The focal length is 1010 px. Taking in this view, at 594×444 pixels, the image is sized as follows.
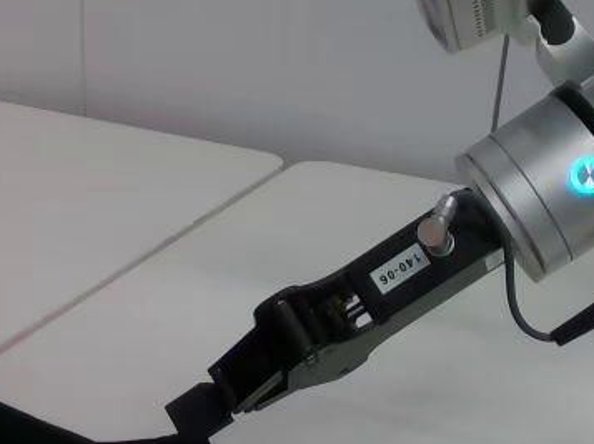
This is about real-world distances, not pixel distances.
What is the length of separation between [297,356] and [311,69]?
0.520 metres

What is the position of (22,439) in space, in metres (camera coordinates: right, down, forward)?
(-0.115, 0.092, 0.429)

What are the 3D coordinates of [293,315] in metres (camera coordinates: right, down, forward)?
(-0.001, 0.036, 0.390)

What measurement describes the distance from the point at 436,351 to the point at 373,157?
13.96 inches

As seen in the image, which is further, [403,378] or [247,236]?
[247,236]

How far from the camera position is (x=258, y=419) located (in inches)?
18.74

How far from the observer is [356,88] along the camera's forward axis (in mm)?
868

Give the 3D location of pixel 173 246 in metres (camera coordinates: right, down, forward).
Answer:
(-0.081, 0.017, 0.671)

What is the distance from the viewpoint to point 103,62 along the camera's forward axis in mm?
932

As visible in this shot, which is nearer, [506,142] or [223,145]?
[506,142]

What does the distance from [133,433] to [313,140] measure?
1.556 feet

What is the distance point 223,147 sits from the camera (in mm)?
887

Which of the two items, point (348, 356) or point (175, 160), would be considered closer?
point (348, 356)

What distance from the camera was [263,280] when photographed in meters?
0.628

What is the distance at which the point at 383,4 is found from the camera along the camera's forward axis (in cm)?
83.8

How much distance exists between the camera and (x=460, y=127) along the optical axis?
0.851 metres

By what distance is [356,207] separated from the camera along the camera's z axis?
770mm

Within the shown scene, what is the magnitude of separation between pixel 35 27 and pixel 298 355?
0.644 metres

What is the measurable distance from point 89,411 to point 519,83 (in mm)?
488

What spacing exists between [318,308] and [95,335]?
0.644 ft

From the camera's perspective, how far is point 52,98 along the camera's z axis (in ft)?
3.151

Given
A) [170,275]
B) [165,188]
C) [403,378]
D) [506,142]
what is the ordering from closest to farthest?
1. [506,142]
2. [403,378]
3. [170,275]
4. [165,188]

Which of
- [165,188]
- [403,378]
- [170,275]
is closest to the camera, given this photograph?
[403,378]
